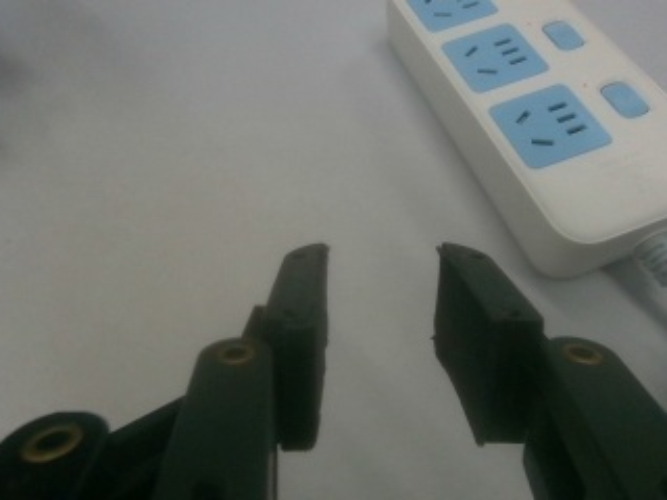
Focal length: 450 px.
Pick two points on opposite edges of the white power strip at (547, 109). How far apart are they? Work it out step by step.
Actual size ~ 7.9 cm
Endpoints: (479, 178), (613, 44)
Apparent size = sqrt((613 - 479)**2 + (178 - 44)**2) = 190 px
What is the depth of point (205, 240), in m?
0.20
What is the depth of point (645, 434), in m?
0.05
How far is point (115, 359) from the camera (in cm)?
17.4
